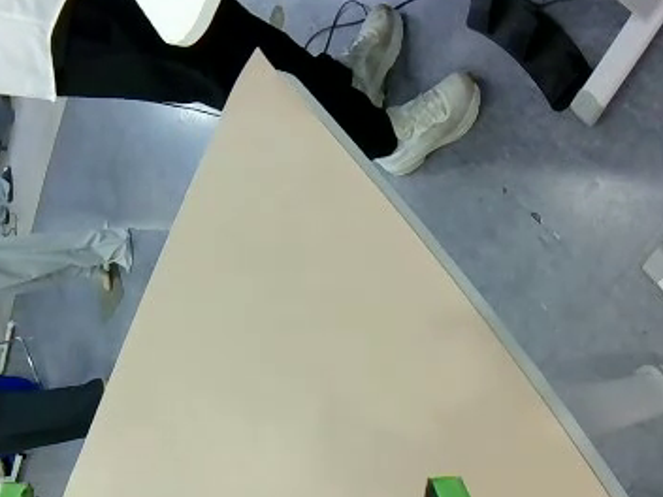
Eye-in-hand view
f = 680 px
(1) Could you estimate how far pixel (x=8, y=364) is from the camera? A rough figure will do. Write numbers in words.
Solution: Three thousand nine hundred ninety-five millimetres
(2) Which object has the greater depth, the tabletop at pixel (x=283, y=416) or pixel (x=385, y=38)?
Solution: Pixel (x=385, y=38)
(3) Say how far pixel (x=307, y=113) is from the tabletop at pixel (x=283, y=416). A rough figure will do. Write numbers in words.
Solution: Two hundred eleven millimetres
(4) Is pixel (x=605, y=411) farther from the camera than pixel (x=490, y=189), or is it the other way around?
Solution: Pixel (x=490, y=189)
